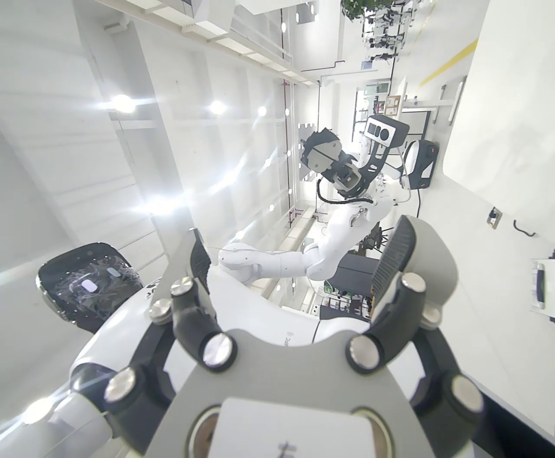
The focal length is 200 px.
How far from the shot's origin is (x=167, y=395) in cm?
6.1

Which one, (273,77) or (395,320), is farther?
(273,77)

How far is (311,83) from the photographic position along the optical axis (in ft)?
22.037

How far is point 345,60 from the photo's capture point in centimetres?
599.1

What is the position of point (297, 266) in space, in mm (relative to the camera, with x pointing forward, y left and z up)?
(665, -11, -179)

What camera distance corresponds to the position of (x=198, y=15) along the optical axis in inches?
146.44

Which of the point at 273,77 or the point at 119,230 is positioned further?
the point at 273,77

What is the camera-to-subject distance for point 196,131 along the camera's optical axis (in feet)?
14.594

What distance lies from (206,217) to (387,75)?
657.4 centimetres

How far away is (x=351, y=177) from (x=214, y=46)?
597.5cm

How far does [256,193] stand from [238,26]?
165.89 inches

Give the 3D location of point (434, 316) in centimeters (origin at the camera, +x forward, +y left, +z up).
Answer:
(7.0, -5.1, -3.7)

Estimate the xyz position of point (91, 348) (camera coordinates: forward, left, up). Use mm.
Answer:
(326, 342, -228)

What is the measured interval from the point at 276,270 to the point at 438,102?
285.2 centimetres

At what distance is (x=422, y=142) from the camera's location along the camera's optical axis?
2.539 metres

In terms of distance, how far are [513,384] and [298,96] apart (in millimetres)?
8121

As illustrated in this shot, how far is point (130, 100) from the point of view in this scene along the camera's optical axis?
366.5 cm

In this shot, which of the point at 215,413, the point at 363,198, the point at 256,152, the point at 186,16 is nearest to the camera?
the point at 215,413

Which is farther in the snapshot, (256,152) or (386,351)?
(256,152)

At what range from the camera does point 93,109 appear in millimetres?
3389

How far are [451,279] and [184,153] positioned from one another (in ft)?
16.637

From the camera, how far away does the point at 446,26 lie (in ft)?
8.845

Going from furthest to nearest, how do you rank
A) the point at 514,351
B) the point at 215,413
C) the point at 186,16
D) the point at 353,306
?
the point at 353,306, the point at 186,16, the point at 514,351, the point at 215,413
